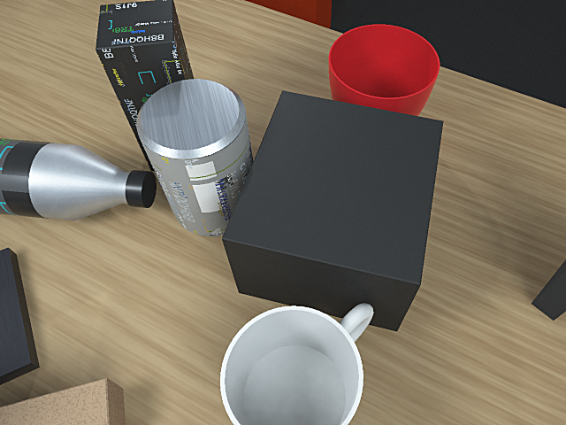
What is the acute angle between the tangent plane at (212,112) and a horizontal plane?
0°.
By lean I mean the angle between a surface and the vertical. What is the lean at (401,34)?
2°.
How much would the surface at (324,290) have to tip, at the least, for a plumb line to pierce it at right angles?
90°.
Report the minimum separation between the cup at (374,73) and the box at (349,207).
13 millimeters.
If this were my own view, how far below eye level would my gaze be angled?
58°.
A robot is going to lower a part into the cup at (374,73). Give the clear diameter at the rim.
89 millimeters.
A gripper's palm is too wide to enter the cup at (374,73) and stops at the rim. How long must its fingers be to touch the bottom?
82 millimeters.
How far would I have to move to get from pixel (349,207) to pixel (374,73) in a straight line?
197 millimeters.
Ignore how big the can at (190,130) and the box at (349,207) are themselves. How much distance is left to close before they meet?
9 millimeters.
